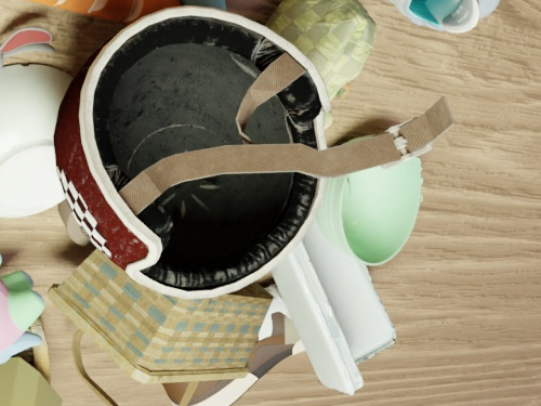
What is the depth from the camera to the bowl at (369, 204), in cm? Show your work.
Edge pixels: (371, 168), (371, 266)
True span parallel to the image plane ≈ 11.2 cm
Span in pixels = 266 - 168 = 98 px
Focal length ≈ 990 px
Distance = focal length · true span / span in pixels = 990 · 11.2 / 98 = 113.1 cm
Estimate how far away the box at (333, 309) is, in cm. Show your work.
Edge pixels: (293, 248), (360, 388)
True span parallel to the image plane ≈ 18.1 cm
Span in pixels = √((360 - 293)² + (388 - 248)²) = 155 px
Distance = focal length · true span / span in pixels = 990 · 18.1 / 155 = 115.6 cm
